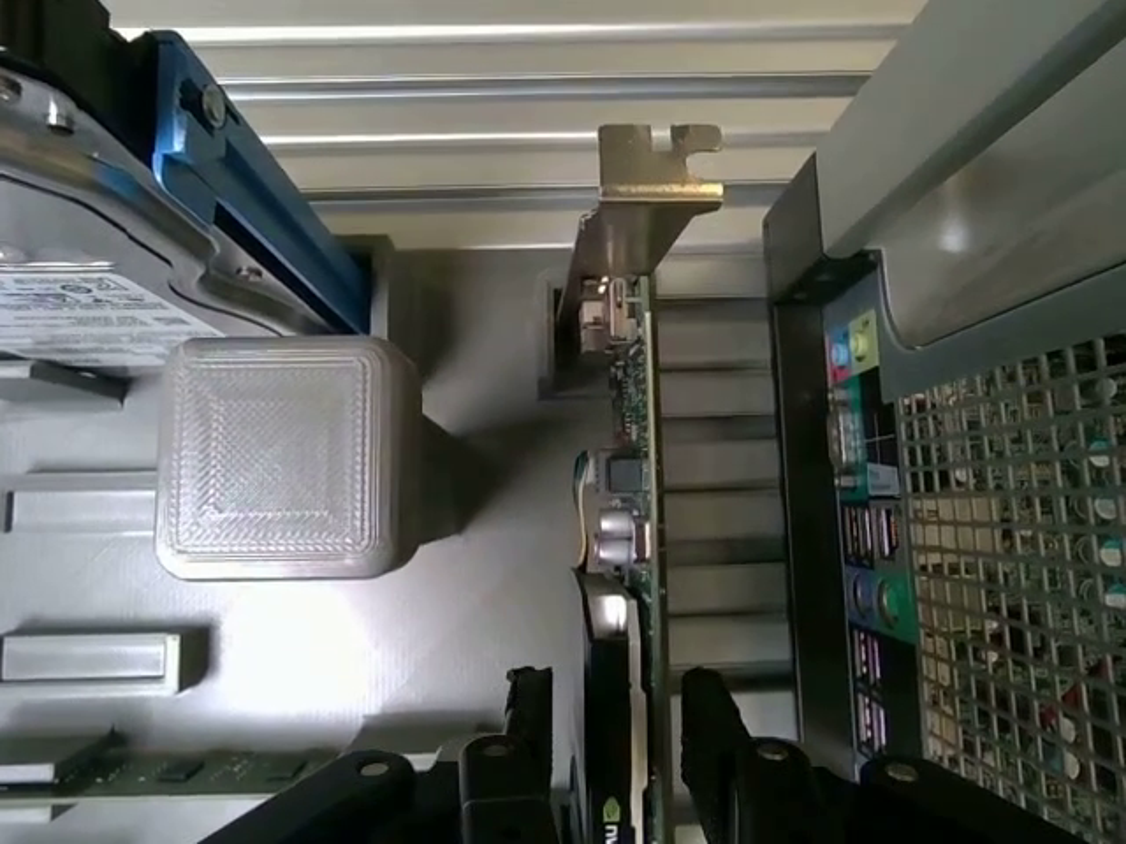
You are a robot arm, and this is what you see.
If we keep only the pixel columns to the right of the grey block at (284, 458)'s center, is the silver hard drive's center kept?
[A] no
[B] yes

A

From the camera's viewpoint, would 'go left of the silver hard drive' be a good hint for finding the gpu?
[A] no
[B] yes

A

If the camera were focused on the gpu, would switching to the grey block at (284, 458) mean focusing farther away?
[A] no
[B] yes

A

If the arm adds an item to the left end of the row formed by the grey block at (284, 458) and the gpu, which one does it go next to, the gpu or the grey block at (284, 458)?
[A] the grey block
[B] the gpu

A

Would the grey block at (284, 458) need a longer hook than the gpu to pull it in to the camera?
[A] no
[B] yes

A

